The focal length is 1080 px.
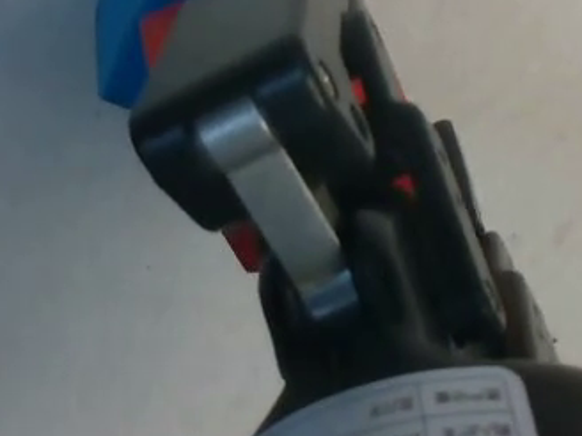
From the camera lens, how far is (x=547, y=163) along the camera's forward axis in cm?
38.1

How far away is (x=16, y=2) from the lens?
31.2cm

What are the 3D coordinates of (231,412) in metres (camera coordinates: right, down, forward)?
(-0.024, 0.079, 0.437)

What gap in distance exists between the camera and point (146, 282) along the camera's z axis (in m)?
0.387

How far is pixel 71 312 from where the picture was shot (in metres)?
0.391

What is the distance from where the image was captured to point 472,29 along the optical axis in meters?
0.342

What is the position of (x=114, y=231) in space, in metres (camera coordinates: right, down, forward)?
(-0.061, 0.005, 0.370)

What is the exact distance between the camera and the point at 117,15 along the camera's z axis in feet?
0.933

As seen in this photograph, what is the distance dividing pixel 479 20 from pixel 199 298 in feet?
0.463

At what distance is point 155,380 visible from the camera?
419 millimetres

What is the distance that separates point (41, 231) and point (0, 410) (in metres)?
0.092

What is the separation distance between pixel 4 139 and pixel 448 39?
0.471ft

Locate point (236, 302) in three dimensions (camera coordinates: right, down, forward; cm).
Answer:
(-2.0, 3.1, 39.9)

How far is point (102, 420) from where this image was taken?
16.88 inches

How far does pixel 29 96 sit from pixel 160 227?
0.223ft

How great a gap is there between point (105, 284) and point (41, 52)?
0.097 m

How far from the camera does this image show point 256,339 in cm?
41.3

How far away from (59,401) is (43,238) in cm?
8.3
